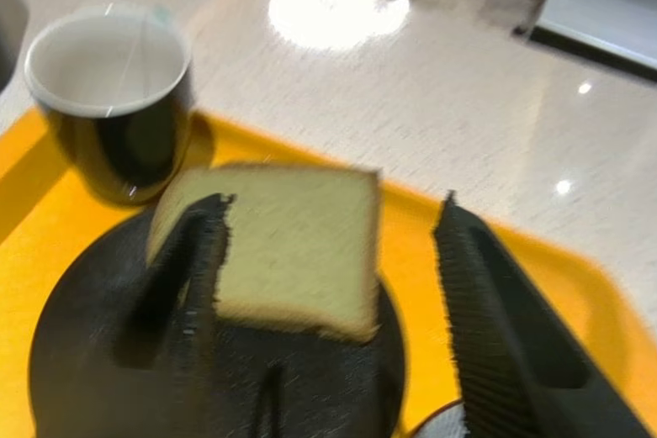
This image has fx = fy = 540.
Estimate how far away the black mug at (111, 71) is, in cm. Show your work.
Physical span ≈ 11.2 cm
Edge pixels: (80, 11), (168, 182)
Span in the image = sqrt((168 - 80)^2 + (182 - 11)^2) = 192 px
Depth = focal length * physical span / span in the image = 540 * 11.2 / 192 = 31.5 cm
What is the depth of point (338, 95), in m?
0.444
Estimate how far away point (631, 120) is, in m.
0.456
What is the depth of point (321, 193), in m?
0.338
